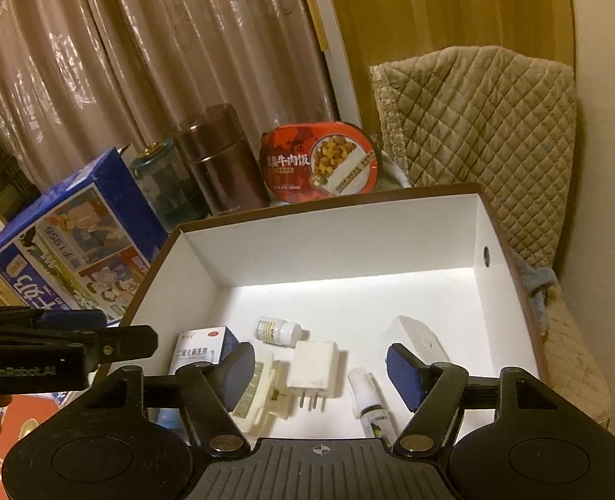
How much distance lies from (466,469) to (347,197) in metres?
0.28

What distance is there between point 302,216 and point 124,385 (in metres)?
0.27

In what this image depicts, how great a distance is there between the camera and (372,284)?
37.4cm

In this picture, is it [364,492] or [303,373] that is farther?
[303,373]

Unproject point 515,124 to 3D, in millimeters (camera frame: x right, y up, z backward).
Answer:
(374, 238, -475)

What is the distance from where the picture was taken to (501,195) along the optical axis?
1.832ft

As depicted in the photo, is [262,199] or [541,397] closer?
[541,397]

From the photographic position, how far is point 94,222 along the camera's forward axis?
0.34 m

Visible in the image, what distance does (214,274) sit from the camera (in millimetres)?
422

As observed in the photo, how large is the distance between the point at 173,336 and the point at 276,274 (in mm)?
147

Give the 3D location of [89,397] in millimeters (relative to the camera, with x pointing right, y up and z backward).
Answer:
(-57, -37, -64)

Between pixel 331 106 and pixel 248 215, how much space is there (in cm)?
112.2

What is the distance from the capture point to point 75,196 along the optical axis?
0.32m

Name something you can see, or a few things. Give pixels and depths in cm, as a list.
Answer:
- small spray bottle (372, 410): 24.6 cm
- charger (315, 369): 28.6 cm

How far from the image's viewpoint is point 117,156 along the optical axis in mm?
379

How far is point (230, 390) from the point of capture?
0.10 m

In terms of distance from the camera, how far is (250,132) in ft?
4.47

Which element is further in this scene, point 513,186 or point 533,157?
point 513,186
